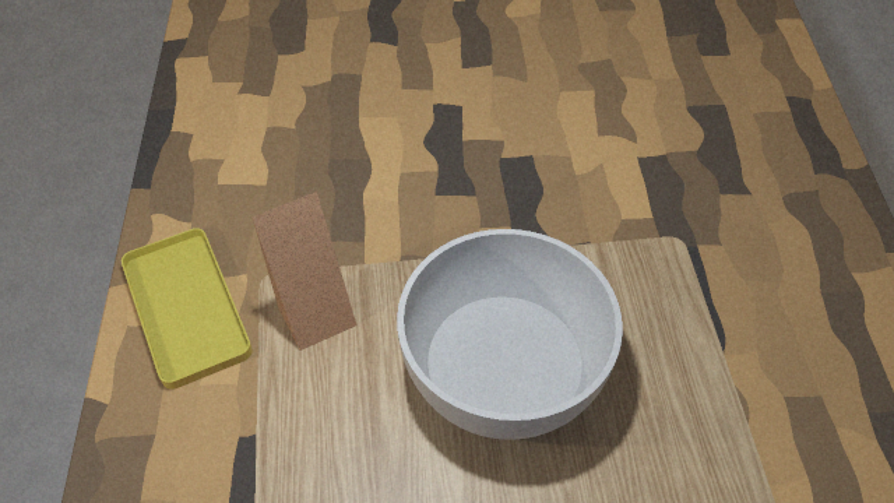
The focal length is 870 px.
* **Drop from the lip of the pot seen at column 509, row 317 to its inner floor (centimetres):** 6.6
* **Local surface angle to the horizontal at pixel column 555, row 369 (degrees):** 0
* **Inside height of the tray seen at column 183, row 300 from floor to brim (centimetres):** 1.0
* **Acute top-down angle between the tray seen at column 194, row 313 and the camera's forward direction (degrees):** 26
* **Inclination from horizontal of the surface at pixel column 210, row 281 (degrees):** 0
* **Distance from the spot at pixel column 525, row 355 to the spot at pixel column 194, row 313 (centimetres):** 28.4
